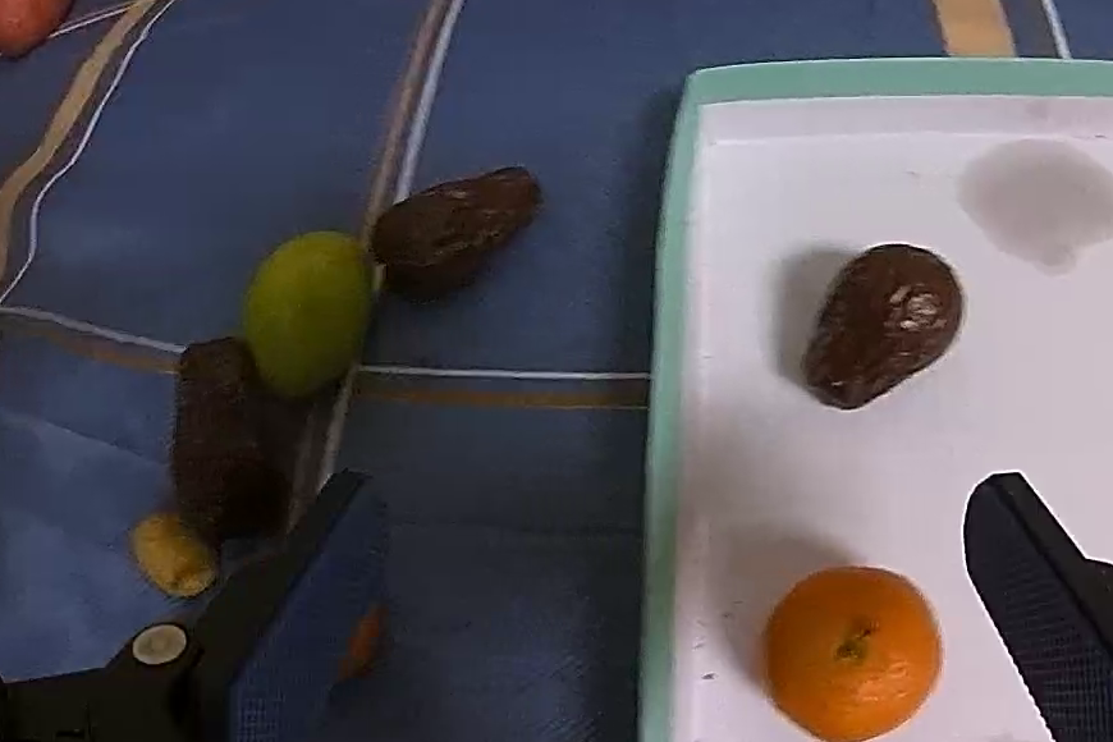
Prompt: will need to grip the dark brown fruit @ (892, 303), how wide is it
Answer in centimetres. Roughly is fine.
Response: 4 centimetres

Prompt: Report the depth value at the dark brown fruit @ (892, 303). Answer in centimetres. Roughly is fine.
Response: 18 centimetres

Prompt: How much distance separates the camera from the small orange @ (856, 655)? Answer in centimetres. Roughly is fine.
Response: 14 centimetres

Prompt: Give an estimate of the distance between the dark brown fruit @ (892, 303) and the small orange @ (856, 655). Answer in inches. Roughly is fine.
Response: 3 inches

